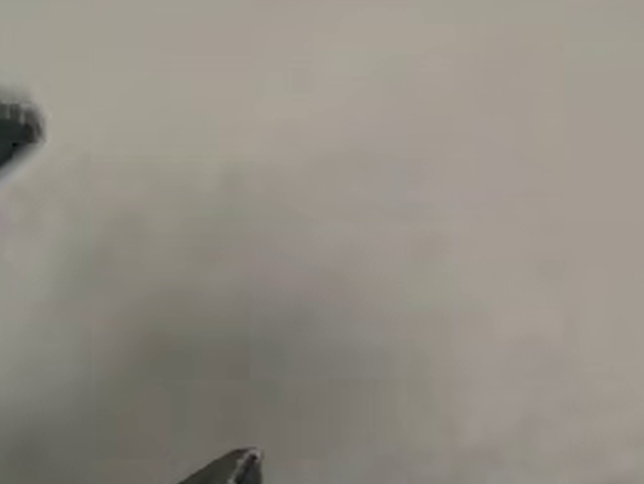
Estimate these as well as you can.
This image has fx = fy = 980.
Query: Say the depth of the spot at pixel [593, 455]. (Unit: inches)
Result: 6.3 in
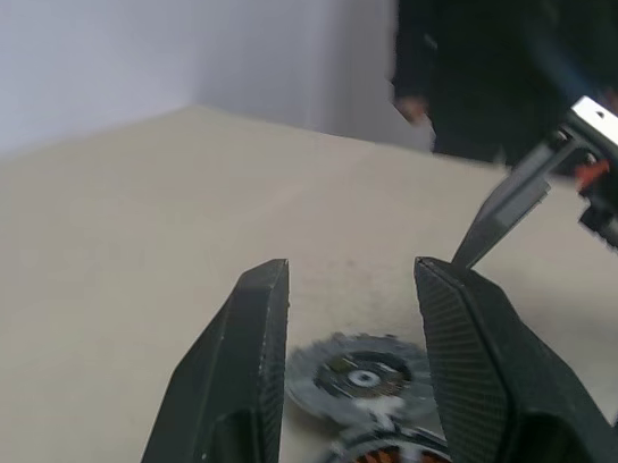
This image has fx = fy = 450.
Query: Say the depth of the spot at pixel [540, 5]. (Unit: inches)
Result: 35.3 in
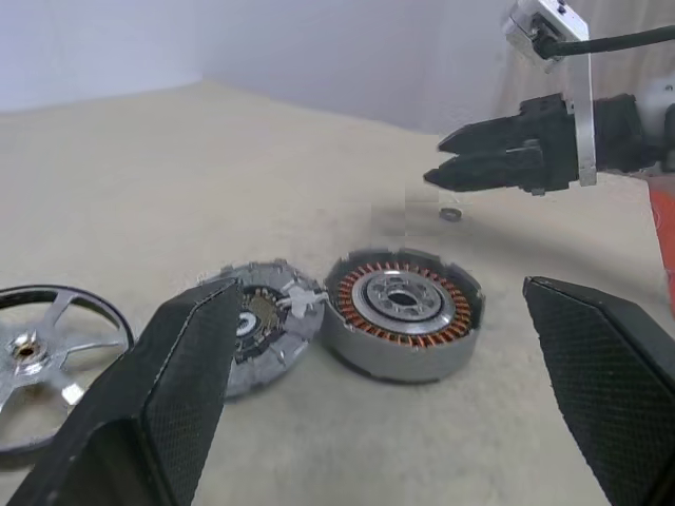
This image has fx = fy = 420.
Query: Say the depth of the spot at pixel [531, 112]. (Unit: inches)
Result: 10.8 in
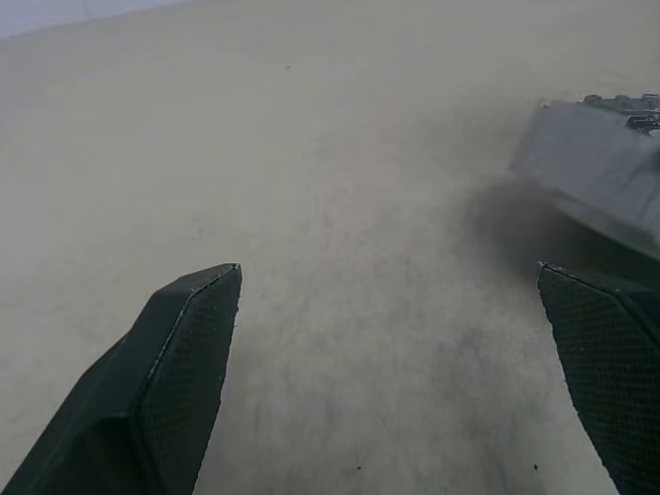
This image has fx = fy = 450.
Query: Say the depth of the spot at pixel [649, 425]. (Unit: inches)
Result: 2.6 in
